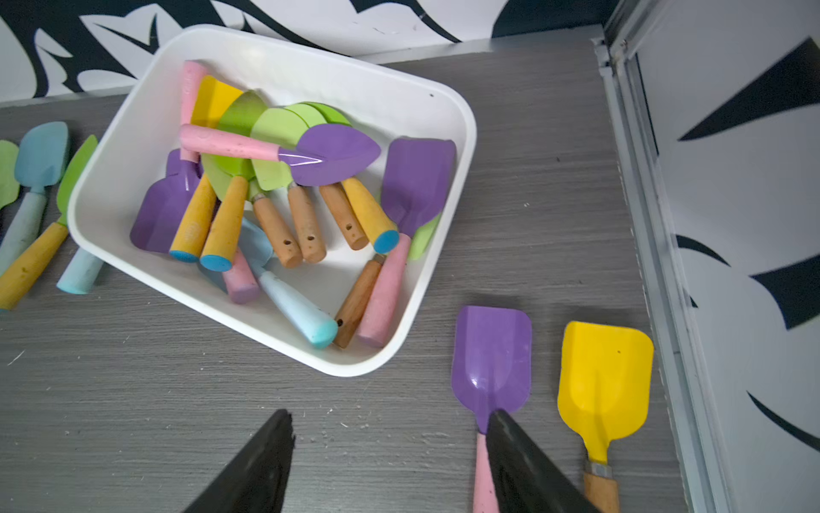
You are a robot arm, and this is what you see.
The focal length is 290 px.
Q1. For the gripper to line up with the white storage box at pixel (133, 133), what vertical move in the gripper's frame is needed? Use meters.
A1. 0.06 up

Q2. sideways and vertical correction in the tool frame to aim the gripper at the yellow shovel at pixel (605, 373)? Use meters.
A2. 0.17 to the right and 0.09 down

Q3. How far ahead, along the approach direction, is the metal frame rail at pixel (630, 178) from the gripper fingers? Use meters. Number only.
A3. 0.24

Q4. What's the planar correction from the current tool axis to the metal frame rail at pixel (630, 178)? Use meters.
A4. 0.24 to the right and 0.02 up

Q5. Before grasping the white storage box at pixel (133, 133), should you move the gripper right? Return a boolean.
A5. false

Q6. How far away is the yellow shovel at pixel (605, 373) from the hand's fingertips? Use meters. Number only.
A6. 0.22

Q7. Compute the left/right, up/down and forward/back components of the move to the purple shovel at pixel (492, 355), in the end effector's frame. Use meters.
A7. 0.08 to the right, 0.09 down and 0.12 forward

